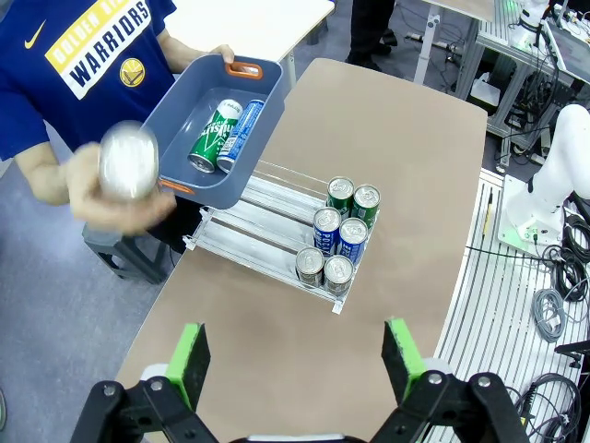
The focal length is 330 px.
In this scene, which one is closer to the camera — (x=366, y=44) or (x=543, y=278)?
(x=543, y=278)

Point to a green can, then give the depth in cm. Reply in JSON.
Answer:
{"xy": [211, 148], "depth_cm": 51.7}

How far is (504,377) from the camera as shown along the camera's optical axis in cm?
67.7

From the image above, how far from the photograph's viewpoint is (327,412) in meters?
0.577

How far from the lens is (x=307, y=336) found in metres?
0.647

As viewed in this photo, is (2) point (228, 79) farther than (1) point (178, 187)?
Yes

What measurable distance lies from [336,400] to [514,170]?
1.911 m

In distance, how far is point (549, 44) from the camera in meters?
1.247

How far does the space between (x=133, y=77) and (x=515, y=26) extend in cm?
167.4

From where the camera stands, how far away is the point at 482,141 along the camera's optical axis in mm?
836

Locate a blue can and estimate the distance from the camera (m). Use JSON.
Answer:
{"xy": [239, 135], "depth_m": 0.523}

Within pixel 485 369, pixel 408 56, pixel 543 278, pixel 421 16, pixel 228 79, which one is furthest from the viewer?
pixel 421 16

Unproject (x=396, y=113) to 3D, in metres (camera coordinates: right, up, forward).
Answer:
(0.287, 0.316, 0.890)

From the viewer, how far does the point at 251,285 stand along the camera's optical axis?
2.300ft

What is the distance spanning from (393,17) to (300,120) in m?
2.581

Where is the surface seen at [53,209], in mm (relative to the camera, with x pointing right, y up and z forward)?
(-1716, 95, 1912)

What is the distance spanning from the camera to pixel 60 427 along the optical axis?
1.257 m

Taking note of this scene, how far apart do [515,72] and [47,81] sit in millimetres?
1982

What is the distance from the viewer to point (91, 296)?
162.2 cm
